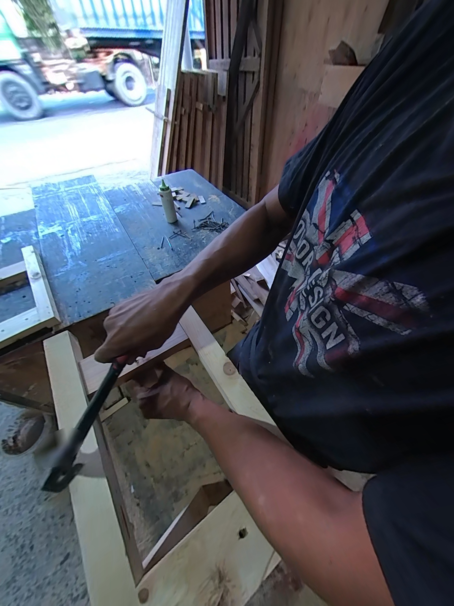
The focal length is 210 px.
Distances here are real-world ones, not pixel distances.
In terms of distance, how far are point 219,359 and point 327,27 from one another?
1.778 m

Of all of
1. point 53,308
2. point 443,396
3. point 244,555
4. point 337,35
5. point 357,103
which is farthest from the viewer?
point 337,35

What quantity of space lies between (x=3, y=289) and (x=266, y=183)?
1928 millimetres

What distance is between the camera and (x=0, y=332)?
596mm

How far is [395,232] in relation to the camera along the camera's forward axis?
13.2 centimetres

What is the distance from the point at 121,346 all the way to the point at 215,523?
0.238 metres

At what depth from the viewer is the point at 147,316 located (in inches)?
10.78

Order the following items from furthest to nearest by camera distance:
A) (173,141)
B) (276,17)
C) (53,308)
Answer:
(173,141) → (276,17) → (53,308)

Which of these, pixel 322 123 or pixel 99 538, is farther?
pixel 322 123

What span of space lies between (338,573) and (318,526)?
22mm

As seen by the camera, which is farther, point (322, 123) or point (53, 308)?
point (322, 123)

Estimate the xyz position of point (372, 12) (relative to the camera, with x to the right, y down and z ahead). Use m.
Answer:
(0.636, -1.272, 0.907)

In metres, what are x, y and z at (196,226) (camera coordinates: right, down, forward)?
(-0.144, -0.363, 0.987)

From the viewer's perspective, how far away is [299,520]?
0.162 meters

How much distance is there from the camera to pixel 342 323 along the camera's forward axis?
0.156m

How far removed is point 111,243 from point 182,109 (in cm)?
150.6

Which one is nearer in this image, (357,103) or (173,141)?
(357,103)

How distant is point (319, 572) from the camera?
0.142 metres

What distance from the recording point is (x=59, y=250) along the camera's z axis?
0.869 metres

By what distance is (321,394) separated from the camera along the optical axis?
18.3cm

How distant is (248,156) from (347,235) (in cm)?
212.7

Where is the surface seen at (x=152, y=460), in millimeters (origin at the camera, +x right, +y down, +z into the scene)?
(-379, 800, 1053)

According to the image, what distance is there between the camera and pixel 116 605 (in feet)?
0.674
